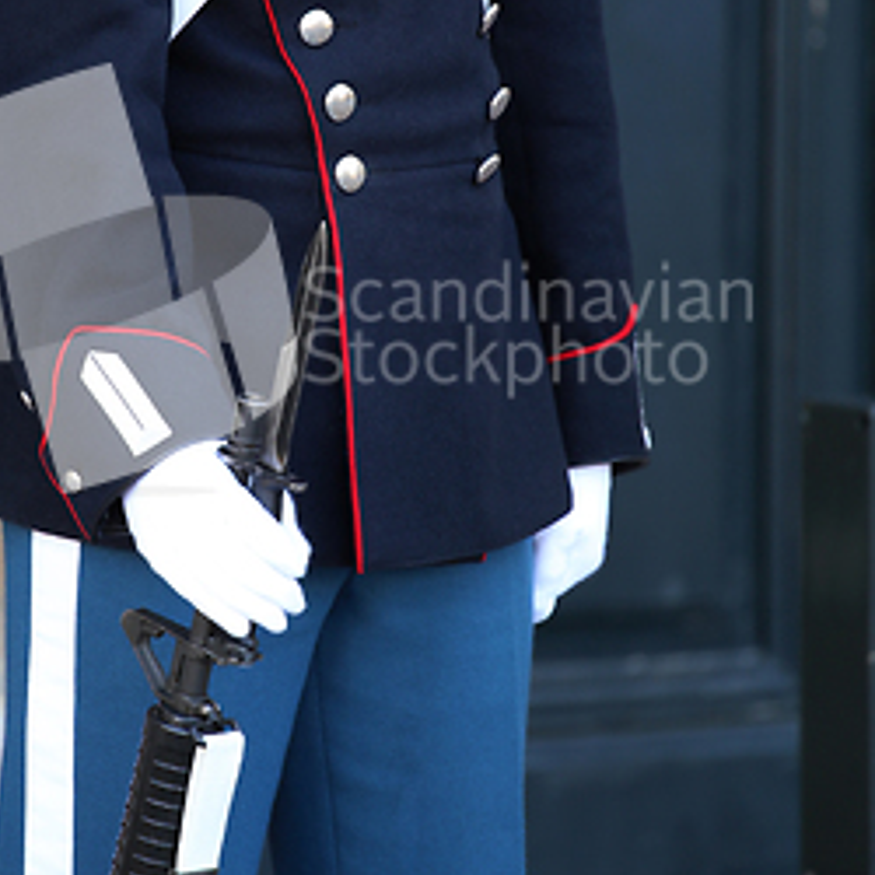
How much distance separates the camera from the sleeve at [68, 47]? I need it in m. Number only. 1.97
Quick sanity check: the dark navy tunic more than 3 meters out from the camera? No
Along the viewing direction, how far away is the white glove at [218, 540]? I need it in m. Number only. 1.91
The spot at [855, 834] or the spot at [12, 106], which one's closer? spot at [12, 106]
Looking at this photo, what's the depth of the spot at [516, 481]? I need it in m. Number only. 2.15
